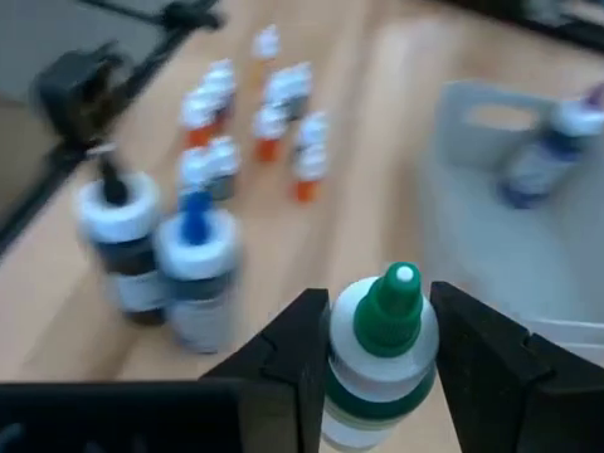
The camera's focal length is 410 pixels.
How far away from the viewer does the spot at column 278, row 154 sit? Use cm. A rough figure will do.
33
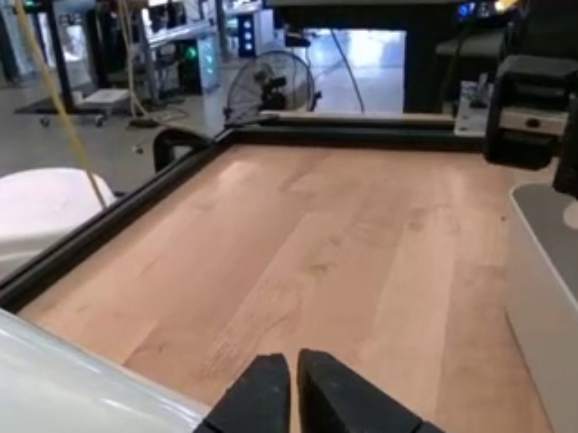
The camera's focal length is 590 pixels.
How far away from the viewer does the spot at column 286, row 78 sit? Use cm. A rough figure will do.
354
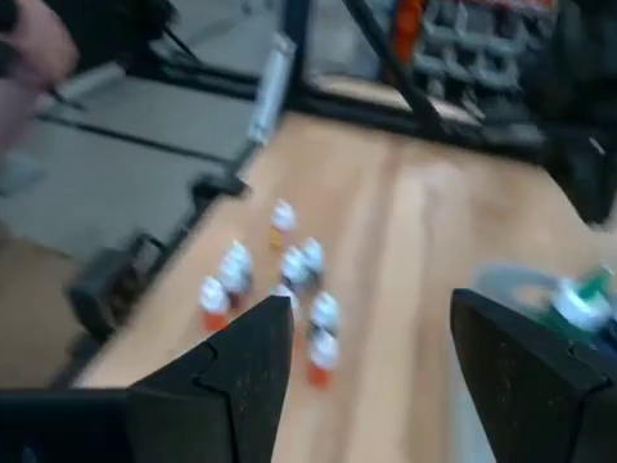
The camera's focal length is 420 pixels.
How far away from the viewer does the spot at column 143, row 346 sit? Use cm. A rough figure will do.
31
